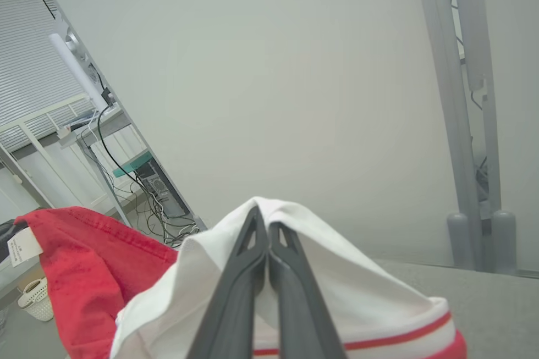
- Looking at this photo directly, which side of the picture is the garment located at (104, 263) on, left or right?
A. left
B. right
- A.
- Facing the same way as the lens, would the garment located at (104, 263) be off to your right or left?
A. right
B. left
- B.
